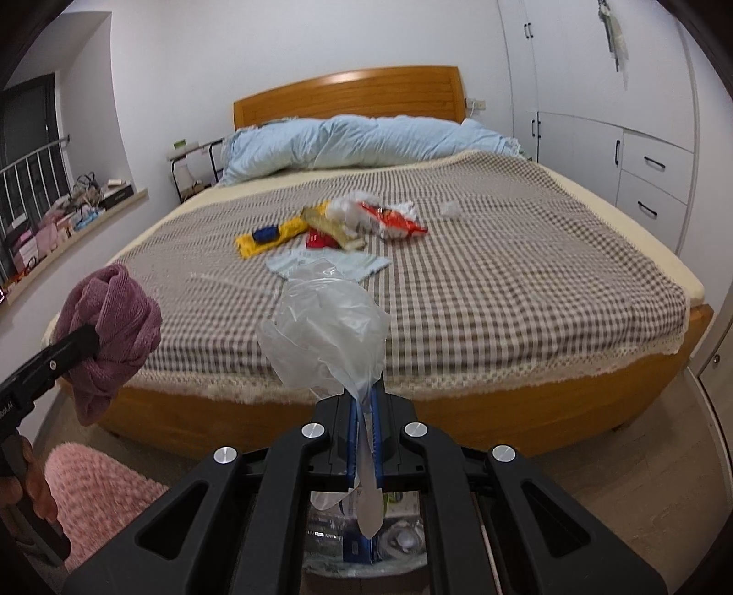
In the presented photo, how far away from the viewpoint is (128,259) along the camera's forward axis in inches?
26.35

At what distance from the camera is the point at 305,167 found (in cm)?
120.8

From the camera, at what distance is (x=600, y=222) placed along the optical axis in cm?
44.5

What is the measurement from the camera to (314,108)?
1.73 meters

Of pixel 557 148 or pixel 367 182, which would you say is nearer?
pixel 367 182

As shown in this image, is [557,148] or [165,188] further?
[165,188]

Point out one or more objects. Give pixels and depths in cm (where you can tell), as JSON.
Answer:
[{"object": "windowsill", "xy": [81, 235]}, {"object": "pink fluffy rug", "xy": [101, 485]}, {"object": "pale blue packet", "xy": [330, 266]}, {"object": "bed", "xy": [503, 293], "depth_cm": 31.1}, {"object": "crumpled clear plastic bag", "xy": [325, 330]}]

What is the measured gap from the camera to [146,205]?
5.048ft

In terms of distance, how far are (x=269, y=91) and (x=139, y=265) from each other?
6.133 feet

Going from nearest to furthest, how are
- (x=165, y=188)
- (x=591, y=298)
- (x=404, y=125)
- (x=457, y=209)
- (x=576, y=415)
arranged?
(x=591, y=298) → (x=576, y=415) → (x=457, y=209) → (x=404, y=125) → (x=165, y=188)

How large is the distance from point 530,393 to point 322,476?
0.32m

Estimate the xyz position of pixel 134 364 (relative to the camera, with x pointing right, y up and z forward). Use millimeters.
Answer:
(-144, -38, 130)

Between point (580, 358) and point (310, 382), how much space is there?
304mm

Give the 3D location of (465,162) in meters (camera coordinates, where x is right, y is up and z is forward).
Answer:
(0.350, 0.488, 0.849)

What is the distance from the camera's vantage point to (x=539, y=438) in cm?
39.1

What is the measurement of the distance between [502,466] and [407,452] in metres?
0.03

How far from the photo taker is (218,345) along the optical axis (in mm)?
302

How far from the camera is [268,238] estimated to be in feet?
1.60
